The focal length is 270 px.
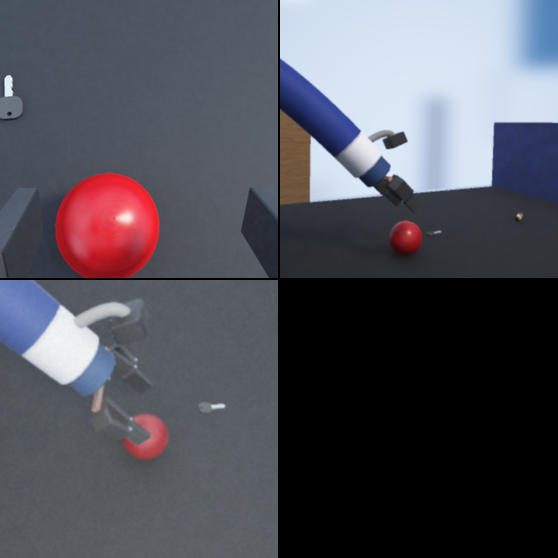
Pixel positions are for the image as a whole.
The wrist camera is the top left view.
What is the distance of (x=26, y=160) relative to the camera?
21.5cm

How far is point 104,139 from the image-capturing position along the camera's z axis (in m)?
0.235

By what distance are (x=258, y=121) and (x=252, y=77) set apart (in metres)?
0.052

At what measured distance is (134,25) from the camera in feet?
0.960

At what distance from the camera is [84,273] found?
15.1 cm

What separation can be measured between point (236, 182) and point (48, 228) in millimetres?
161

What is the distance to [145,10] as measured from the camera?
0.998ft

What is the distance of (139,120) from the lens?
0.248 meters

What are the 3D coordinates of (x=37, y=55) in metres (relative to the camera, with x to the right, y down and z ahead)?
(-0.098, -0.081, 0.257)

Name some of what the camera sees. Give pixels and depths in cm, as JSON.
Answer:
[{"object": "ball", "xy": [107, 227], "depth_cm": 14.4}, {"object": "key", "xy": [9, 103], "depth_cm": 22.8}]

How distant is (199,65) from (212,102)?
0.046m

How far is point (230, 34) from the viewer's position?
0.312m

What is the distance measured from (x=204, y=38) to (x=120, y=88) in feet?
0.388

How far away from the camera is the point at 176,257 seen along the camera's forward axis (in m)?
0.207

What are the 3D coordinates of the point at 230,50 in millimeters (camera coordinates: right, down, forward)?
(100, -98, 302)
